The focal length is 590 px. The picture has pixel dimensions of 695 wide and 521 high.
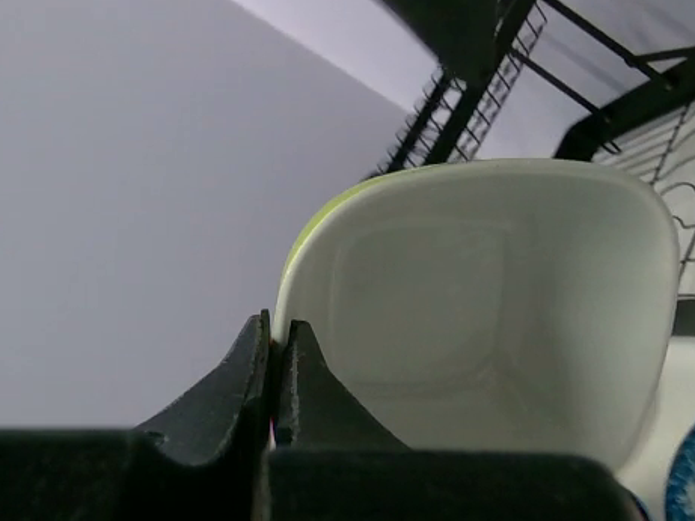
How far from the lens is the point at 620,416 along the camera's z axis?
163 millimetres

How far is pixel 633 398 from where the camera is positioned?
6.33 inches

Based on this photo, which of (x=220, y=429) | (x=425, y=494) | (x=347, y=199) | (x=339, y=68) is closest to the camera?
(x=425, y=494)

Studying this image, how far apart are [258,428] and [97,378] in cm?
59.9

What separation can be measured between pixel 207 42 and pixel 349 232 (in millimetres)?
771

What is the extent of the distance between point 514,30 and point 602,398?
1.501 feet

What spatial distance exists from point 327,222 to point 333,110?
2.522 ft

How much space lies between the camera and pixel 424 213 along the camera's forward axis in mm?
137

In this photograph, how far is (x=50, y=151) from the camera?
673mm

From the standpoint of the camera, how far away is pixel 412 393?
17.2 cm

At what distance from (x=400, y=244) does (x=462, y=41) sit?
120 millimetres

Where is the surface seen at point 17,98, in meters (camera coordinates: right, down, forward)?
(-0.394, -0.194, 0.677)

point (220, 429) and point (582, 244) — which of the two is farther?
point (582, 244)

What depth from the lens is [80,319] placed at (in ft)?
2.06

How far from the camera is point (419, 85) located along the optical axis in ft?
2.83

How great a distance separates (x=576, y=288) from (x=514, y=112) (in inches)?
28.89

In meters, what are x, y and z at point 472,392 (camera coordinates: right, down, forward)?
(0.037, 0.039, 0.176)

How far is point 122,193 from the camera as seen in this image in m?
0.69

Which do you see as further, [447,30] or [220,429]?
[447,30]

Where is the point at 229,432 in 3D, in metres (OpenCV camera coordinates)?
(-0.015, 0.023, 0.076)

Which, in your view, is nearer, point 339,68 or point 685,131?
point 685,131

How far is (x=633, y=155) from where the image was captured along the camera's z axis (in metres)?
0.68

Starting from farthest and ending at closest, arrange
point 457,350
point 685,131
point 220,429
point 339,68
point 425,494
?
point 339,68 > point 685,131 > point 457,350 > point 220,429 > point 425,494
